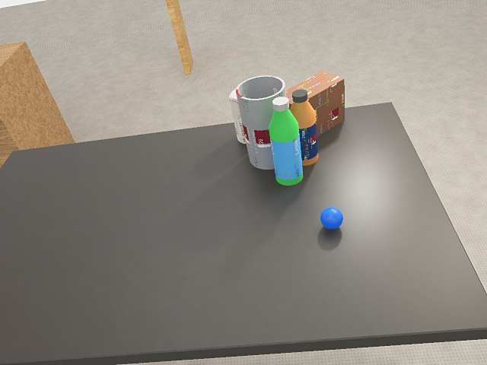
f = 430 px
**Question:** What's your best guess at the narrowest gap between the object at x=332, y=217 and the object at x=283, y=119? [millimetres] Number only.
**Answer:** 119

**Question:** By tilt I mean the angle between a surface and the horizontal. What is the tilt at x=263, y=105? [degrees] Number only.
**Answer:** 90

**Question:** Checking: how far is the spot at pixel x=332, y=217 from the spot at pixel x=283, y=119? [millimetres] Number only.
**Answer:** 201

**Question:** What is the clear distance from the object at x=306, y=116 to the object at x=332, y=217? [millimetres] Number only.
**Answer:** 166

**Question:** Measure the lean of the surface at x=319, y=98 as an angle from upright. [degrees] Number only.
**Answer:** 0

